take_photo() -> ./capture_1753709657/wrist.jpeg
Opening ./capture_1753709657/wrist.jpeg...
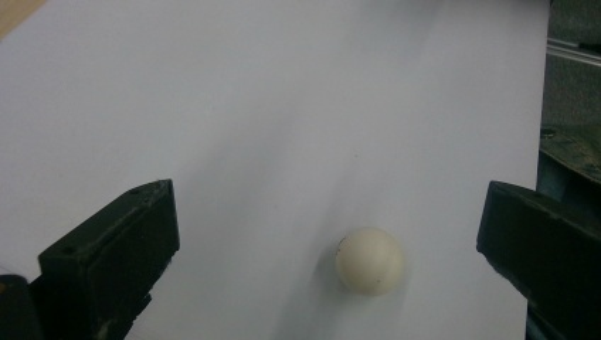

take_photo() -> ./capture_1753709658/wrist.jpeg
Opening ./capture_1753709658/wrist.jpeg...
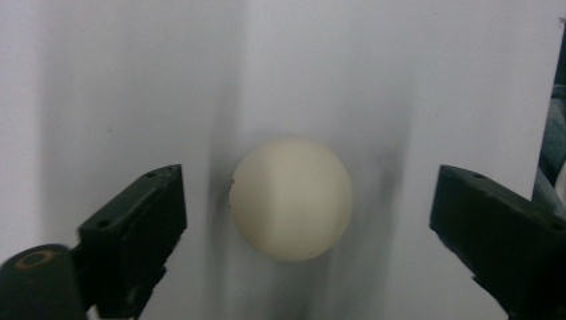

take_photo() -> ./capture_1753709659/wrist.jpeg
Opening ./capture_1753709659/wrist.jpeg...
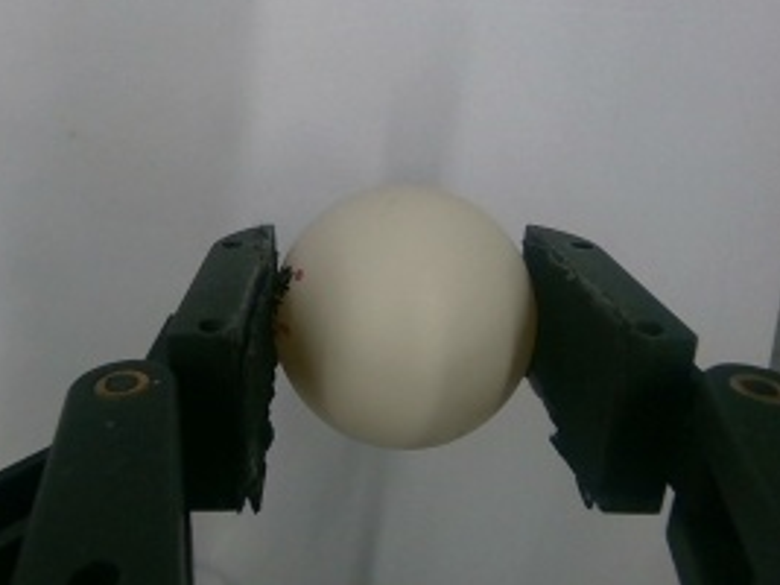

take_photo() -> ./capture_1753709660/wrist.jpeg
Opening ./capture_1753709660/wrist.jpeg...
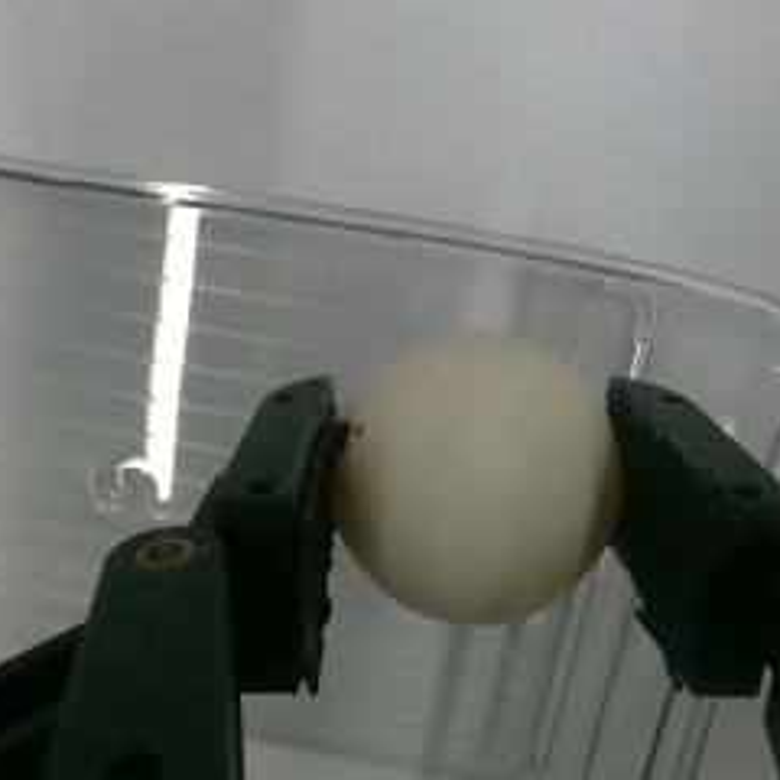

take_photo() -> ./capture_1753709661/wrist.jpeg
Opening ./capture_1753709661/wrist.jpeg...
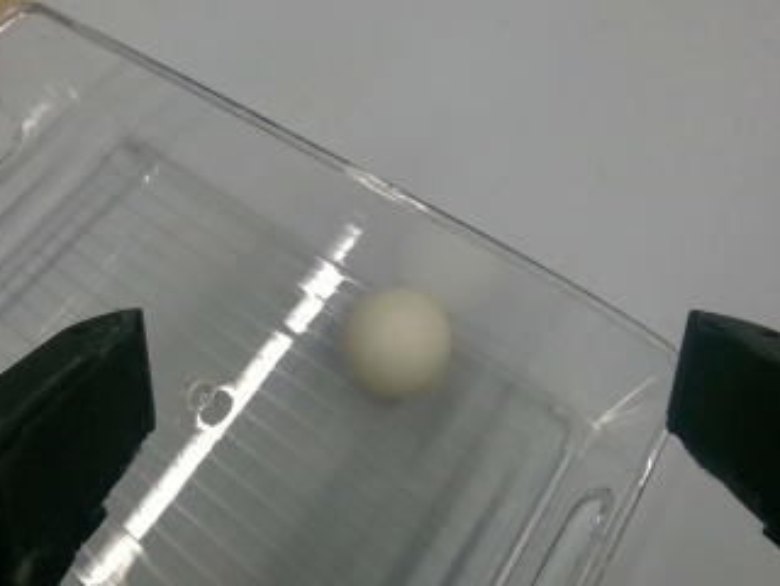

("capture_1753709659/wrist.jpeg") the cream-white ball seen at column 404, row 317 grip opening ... 1.4in
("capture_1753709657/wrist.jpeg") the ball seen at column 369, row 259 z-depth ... 6.7in
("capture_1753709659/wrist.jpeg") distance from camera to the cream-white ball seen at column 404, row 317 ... 2.9in
